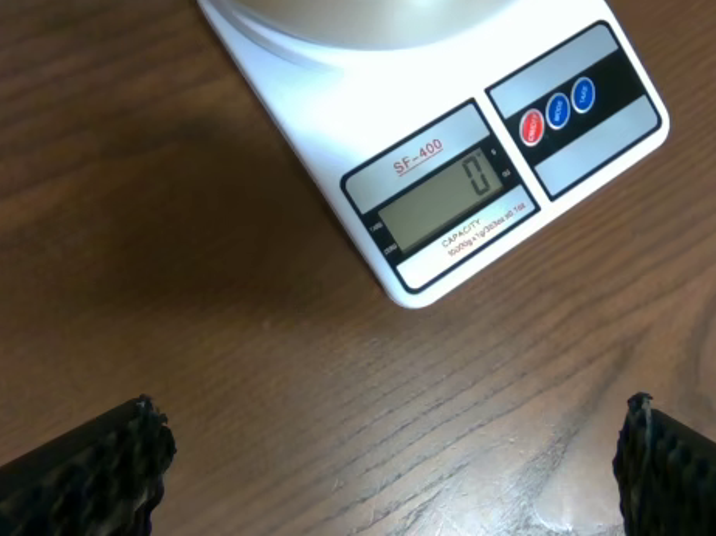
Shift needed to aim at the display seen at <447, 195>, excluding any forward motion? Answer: Roughly 0.8 inches to the right and 0.2 inches up.
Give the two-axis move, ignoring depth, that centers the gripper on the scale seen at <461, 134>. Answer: Correction is 1.0 inches to the right and 1.1 inches up.
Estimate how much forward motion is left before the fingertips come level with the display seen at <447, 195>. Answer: About 4.9 inches, forward only.
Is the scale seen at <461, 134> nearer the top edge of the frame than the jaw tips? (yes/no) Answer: Yes.
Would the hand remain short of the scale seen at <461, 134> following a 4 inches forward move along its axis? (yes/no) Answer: yes
